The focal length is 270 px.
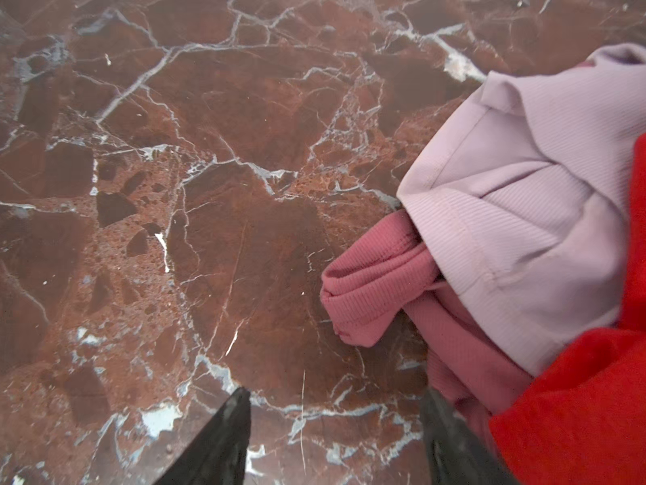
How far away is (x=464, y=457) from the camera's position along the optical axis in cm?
6.2

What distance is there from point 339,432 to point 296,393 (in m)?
0.03

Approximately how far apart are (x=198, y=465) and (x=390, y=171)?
0.556 feet

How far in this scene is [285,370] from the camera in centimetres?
15.5

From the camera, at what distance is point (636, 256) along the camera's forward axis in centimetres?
9.8

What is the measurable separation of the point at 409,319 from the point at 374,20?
22.2cm

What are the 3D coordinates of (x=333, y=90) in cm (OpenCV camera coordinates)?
(0.8, -10.7, 20.6)

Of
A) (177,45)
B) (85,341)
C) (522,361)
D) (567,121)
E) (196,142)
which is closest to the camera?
(522,361)

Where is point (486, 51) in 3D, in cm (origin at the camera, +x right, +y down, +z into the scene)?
(12.6, -13.7, 20.6)

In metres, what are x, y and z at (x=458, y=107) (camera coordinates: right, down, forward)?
(0.097, -0.089, 0.191)

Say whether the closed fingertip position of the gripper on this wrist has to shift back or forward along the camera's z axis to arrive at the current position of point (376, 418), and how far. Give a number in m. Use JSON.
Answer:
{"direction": "forward", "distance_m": 0.051}

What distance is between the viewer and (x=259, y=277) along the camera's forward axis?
17.1 cm

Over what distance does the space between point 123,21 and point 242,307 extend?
25.8cm

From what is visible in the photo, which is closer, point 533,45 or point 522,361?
point 522,361

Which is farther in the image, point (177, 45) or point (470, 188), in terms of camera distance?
point (177, 45)

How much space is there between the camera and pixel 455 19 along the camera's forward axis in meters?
0.22

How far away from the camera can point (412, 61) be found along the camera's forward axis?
0.21 meters

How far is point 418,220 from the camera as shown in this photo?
0.431ft

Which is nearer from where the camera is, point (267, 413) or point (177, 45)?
point (267, 413)

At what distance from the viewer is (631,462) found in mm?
84

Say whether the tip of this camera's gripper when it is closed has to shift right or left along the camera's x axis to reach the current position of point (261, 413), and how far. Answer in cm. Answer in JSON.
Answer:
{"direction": "left", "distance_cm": 3.5}

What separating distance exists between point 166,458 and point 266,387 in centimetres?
6.1

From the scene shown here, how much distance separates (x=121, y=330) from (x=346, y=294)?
14.0cm

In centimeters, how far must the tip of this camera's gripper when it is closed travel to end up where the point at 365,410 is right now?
6.6

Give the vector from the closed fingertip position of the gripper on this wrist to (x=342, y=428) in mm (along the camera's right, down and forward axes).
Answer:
(8, 42, 51)

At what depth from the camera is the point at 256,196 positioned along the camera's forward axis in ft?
0.61

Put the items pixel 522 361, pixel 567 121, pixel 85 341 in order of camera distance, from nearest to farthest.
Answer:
pixel 522 361 < pixel 567 121 < pixel 85 341
